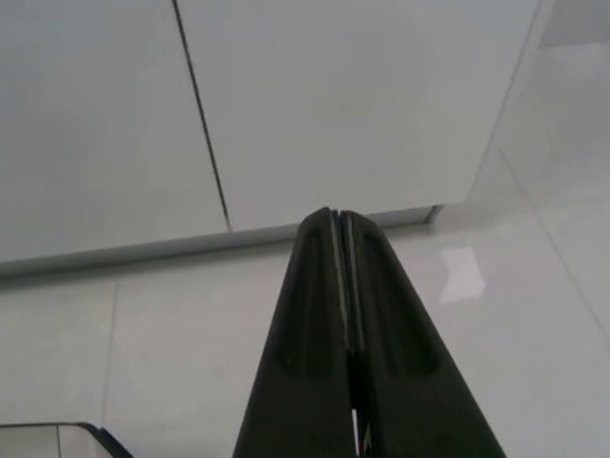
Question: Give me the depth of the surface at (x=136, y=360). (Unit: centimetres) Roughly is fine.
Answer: roughly 73 centimetres

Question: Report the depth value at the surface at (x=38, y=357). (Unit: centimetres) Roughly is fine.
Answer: roughly 74 centimetres

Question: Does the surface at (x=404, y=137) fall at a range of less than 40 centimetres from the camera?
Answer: no

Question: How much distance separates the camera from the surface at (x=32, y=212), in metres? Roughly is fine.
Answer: roughly 0.71 metres

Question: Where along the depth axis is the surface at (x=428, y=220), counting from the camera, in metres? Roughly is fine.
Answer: roughly 0.89 metres

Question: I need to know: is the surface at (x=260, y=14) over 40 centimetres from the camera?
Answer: yes

